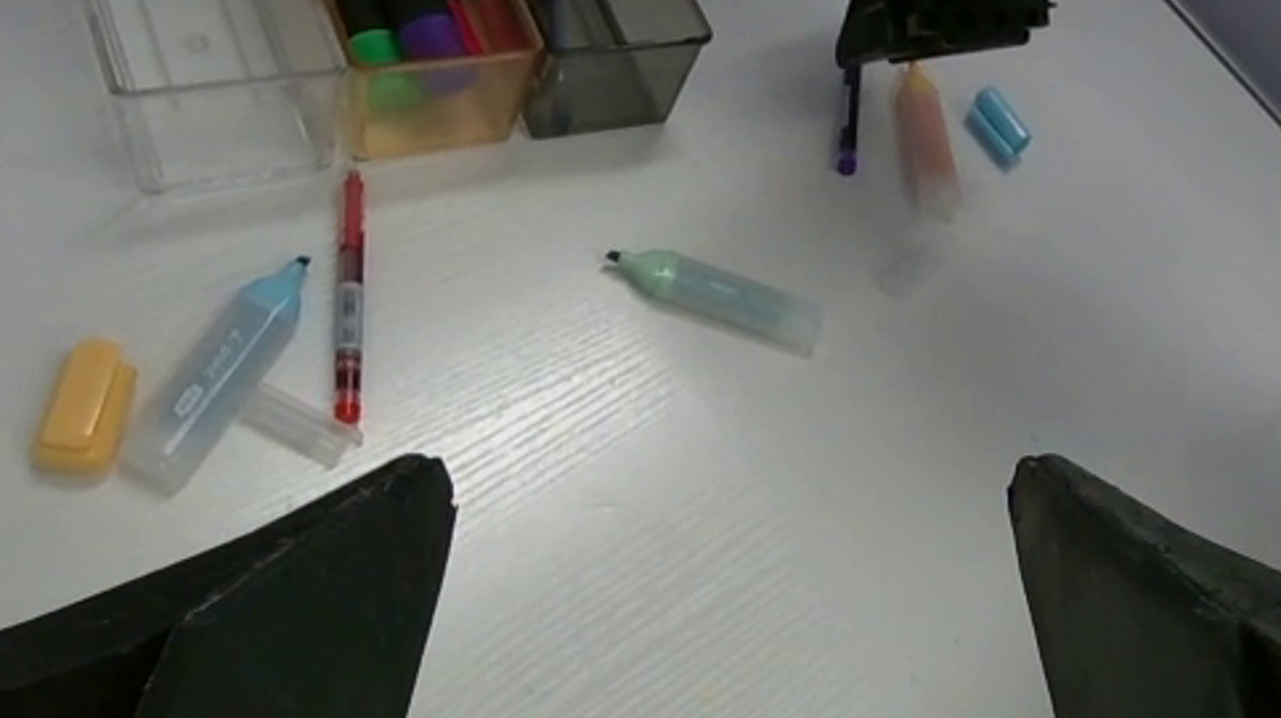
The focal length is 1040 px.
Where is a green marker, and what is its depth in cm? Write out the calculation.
Pixel: (722, 298)
Endpoints: (606, 258), (817, 332)
Size in the image = √((817 - 606)² + (332 - 258)²) = 224 px
Physical size ≈ 10.3 cm
Distance = focal length × physical size / size in the image = 1040 × 10.3 / 224 = 47.8 cm
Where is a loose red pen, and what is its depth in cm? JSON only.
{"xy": [351, 298], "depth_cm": 40.9}
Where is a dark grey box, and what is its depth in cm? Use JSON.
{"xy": [611, 56], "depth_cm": 45.2}
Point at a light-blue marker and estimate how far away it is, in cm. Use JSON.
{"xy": [218, 361], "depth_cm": 37.5}
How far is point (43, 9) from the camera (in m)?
0.427
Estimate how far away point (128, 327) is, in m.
0.380
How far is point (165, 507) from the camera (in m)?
0.357
